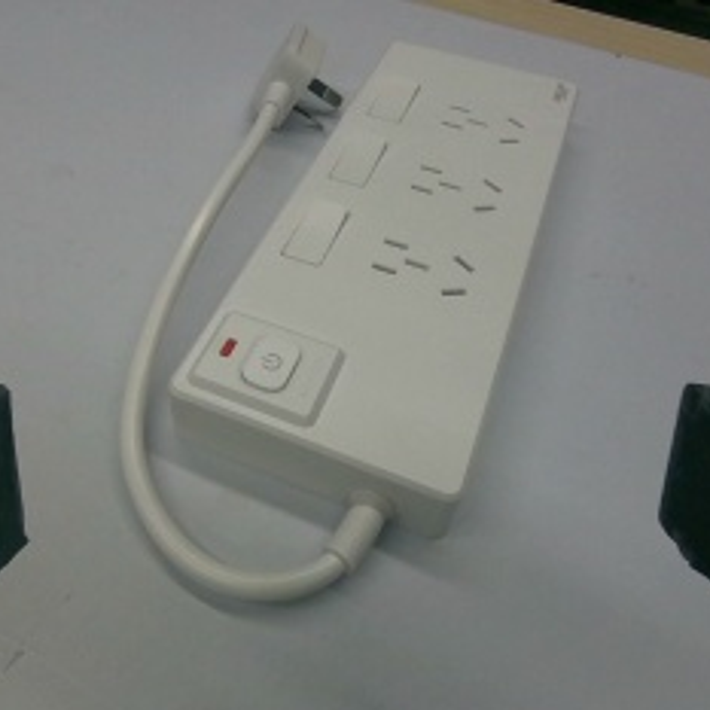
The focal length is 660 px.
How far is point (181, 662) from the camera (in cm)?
16.6
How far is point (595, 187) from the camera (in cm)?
28.1
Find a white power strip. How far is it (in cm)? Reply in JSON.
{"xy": [333, 385], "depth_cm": 18.7}
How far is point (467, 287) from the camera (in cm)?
21.1
